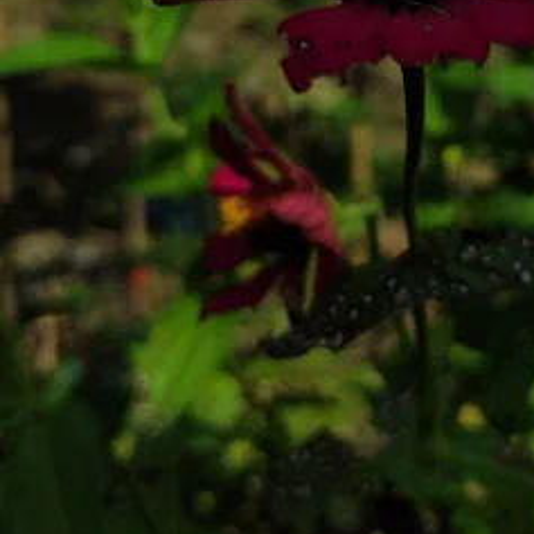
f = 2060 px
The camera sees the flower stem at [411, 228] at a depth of 281 millimeters.
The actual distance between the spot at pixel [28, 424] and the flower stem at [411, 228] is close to 61 millimeters.
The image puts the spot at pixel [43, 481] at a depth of 282 millimeters.
